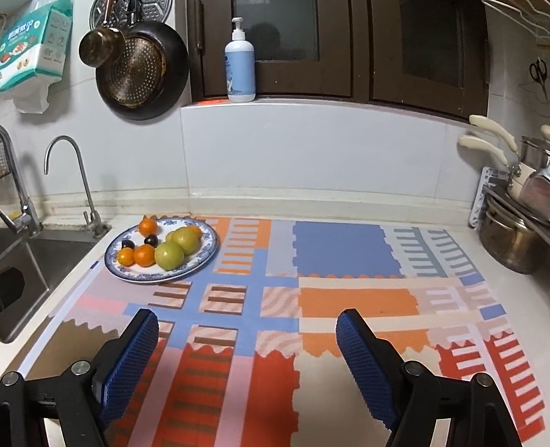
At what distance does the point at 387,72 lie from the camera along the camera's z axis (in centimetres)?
51.3

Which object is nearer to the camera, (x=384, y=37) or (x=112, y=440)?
(x=112, y=440)

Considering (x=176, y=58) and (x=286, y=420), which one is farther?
(x=176, y=58)

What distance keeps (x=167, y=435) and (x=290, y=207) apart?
49.0 cm

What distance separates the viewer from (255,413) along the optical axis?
22.6 cm

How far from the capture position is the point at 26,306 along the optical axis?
316 mm

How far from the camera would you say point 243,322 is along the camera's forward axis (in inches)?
13.36

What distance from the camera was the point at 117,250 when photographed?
1.501 ft

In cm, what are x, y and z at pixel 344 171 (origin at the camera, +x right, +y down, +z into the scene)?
(15.0, -11.1, 56.9)

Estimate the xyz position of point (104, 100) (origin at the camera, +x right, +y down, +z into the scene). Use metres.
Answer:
(-0.363, -0.277, 0.471)

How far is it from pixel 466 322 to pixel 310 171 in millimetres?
419

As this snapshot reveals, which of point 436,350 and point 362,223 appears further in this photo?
point 362,223

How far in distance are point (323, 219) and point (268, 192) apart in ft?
0.444

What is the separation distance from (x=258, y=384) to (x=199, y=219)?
15.57 inches

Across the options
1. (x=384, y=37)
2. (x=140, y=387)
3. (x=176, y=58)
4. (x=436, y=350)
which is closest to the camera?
(x=140, y=387)

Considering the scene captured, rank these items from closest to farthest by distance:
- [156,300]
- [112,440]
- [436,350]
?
[112,440]
[436,350]
[156,300]

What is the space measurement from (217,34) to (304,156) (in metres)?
0.340

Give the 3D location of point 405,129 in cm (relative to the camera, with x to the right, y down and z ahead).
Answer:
(28.0, -20.1, 51.4)

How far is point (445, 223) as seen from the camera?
0.591 meters

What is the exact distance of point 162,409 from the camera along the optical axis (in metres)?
0.218

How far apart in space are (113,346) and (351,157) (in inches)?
21.89

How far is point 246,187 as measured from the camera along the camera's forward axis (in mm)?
596

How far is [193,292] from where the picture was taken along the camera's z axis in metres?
0.386
